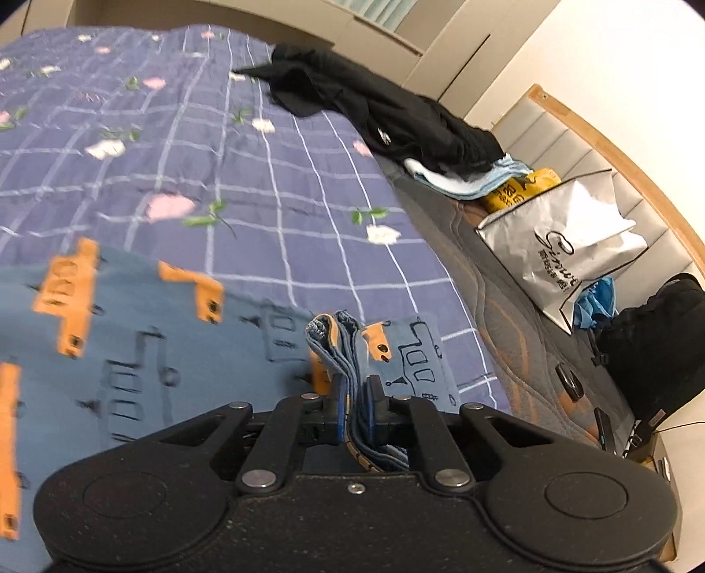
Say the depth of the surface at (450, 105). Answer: 175.4 centimetres
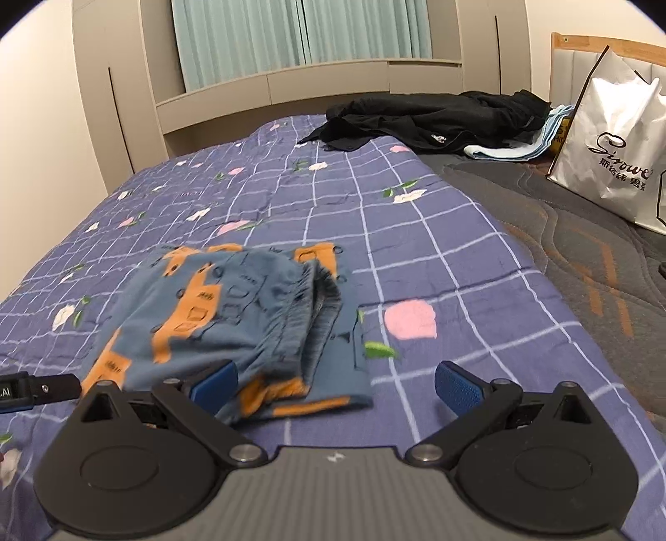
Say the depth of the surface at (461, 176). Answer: 57.2 centimetres
